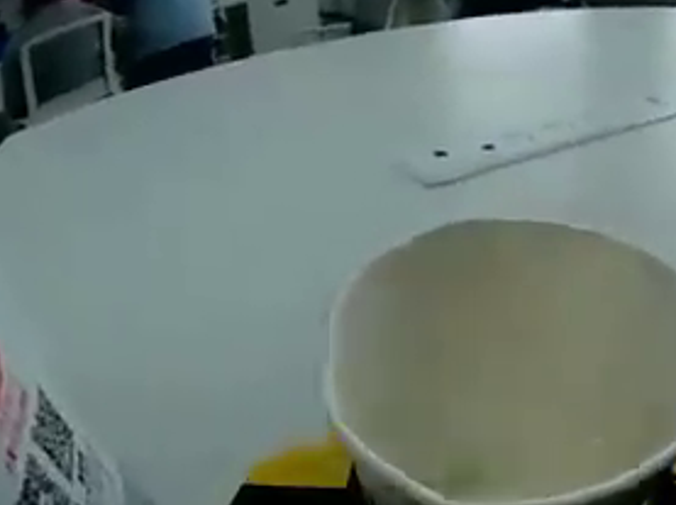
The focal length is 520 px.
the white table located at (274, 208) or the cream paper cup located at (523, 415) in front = The cream paper cup.
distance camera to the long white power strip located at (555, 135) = 349 mm.
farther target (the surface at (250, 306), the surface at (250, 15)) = The surface at (250, 15).
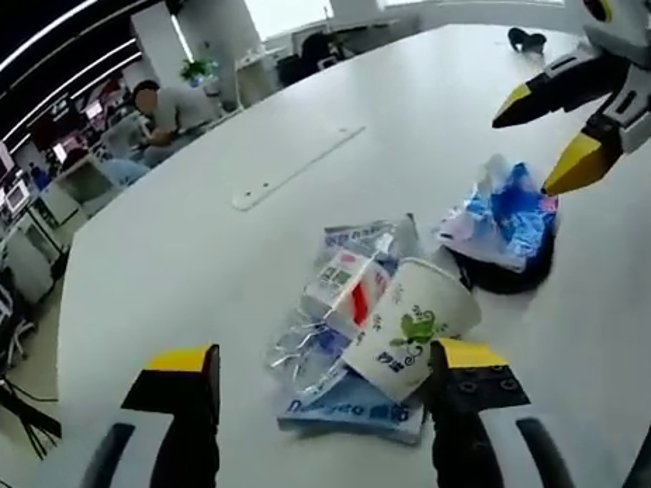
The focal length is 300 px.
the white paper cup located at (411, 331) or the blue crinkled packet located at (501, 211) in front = The white paper cup.
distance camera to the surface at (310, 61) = 2302 mm.
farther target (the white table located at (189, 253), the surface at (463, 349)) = The white table located at (189, 253).
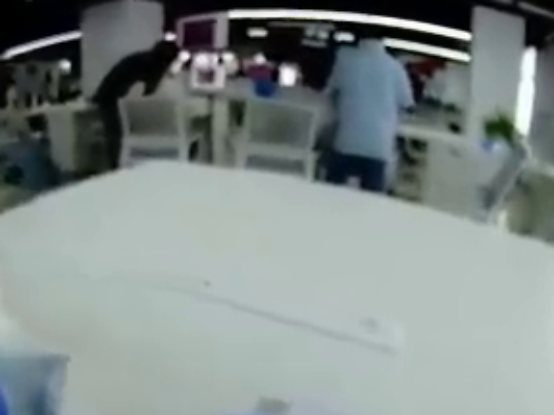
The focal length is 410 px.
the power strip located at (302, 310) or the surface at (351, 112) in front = The power strip located at (302, 310).
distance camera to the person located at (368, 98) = 2458 mm.
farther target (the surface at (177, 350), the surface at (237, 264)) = The surface at (237, 264).
